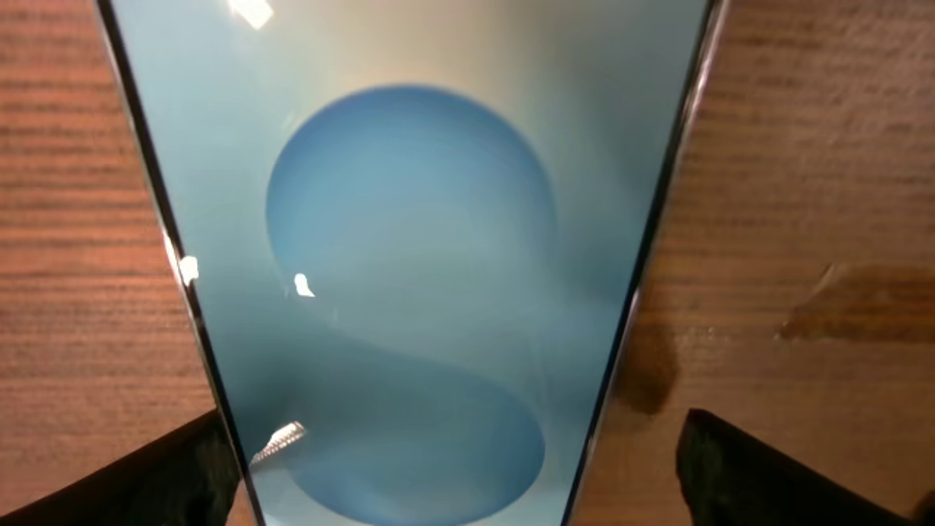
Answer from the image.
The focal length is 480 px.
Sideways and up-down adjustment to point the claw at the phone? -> About 0.007 m to the left and 0.057 m up.
